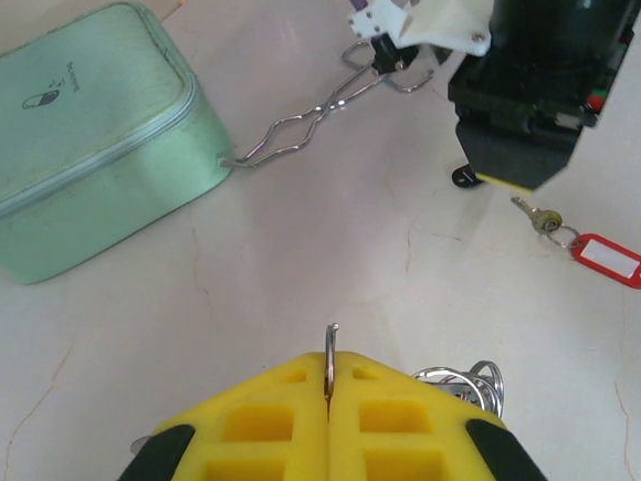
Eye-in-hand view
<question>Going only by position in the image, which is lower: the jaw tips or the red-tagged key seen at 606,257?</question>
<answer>the jaw tips</answer>
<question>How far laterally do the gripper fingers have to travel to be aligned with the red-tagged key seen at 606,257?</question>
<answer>176 mm to the right</answer>
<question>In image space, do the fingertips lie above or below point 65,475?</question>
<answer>above</answer>
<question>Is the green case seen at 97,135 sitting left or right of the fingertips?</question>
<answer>left</answer>
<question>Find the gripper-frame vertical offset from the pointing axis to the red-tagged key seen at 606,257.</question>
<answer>70 mm down</answer>
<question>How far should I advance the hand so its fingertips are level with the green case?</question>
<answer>about 245 mm</answer>
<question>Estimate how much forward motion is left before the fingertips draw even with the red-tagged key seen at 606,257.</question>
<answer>about 167 mm</answer>
